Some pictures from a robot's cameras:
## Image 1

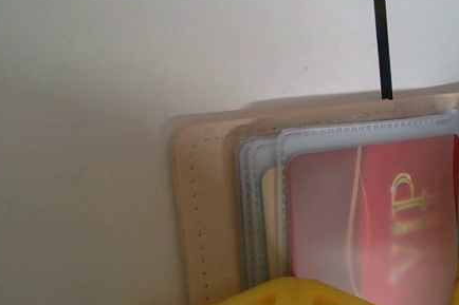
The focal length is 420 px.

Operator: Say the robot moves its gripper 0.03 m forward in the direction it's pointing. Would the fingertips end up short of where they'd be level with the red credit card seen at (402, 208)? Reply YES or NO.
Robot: NO
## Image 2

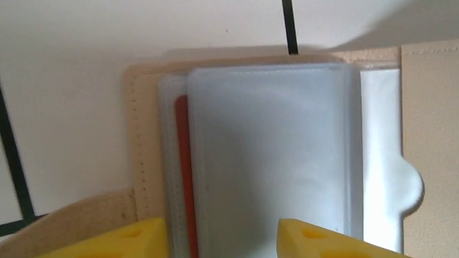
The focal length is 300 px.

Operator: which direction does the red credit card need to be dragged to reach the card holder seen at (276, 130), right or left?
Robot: Right
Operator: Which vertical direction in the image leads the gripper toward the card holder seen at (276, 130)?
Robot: Up
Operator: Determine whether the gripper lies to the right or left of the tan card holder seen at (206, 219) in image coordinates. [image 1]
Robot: Right
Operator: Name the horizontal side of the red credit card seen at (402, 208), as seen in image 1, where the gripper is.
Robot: Left
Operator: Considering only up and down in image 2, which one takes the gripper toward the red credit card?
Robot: Up
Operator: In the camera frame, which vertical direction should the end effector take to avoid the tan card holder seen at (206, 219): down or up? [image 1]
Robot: Down
